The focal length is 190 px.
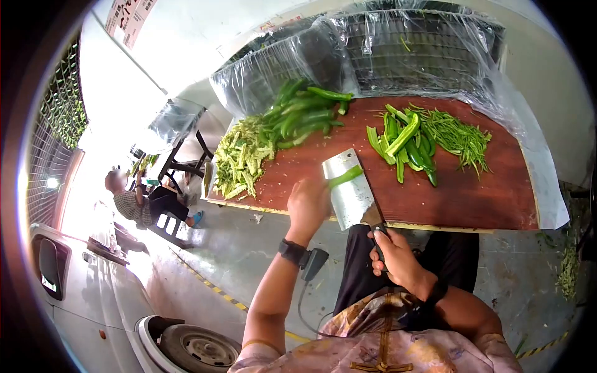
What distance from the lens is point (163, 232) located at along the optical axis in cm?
160.7

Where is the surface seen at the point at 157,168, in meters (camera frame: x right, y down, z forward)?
(-1.301, -0.239, 1.157)

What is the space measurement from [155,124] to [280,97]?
45.94 inches

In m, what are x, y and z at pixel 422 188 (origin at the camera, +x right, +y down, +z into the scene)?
(0.222, -0.019, 0.355)

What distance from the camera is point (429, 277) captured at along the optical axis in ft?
0.83

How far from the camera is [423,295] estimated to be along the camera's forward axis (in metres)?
0.25

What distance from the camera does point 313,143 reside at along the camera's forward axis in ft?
1.70

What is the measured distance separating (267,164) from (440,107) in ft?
1.76

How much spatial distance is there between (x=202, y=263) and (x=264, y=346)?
155.8 centimetres

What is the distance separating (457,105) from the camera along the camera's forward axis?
1.288ft

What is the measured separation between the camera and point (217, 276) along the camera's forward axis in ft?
4.32

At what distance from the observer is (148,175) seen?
1.20 m

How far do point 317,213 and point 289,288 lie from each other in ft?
0.51

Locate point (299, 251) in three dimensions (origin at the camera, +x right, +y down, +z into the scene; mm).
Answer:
(-30, 104, 361)

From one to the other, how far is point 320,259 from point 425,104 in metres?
0.50

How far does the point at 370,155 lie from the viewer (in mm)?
429

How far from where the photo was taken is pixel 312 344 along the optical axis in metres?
0.24
